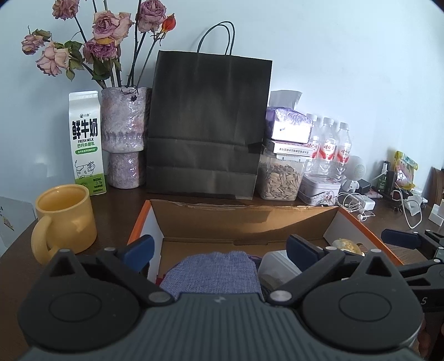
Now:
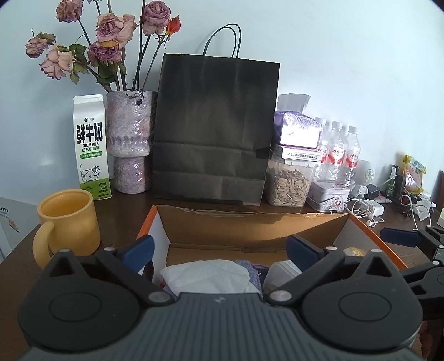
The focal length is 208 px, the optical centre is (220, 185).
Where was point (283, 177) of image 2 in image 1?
[275, 171]
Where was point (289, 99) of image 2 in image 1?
[281, 95]
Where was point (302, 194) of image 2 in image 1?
[293, 188]
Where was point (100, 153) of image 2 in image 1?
[95, 148]
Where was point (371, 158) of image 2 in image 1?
[362, 154]
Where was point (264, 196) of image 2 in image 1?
[256, 190]
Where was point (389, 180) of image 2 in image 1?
[380, 176]
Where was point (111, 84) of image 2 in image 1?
[106, 80]
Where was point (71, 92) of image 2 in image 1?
[66, 88]
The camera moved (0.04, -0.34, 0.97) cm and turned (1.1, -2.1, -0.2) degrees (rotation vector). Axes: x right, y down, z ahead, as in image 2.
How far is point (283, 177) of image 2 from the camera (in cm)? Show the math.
Match in image 1: (275, 171)
Lens distortion: small
Corrected for the turn = (275, 171) rotated by (-1.1, 2.1, 0.2) degrees = (283, 175)
Disparity in y = 175 − 177 = -2 px, too small to triangulate
Depth ≈ 46.0 cm
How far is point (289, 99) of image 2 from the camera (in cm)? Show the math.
Match in image 1: (281, 95)
Lens distortion: too large to triangulate
Depth ≈ 45.1 cm
